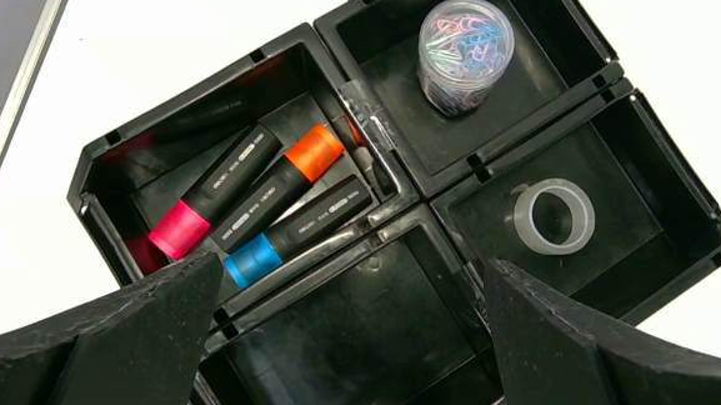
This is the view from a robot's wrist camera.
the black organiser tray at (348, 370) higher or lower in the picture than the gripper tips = lower
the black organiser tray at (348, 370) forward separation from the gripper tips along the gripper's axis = 2 in
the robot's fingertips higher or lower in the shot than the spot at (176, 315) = higher
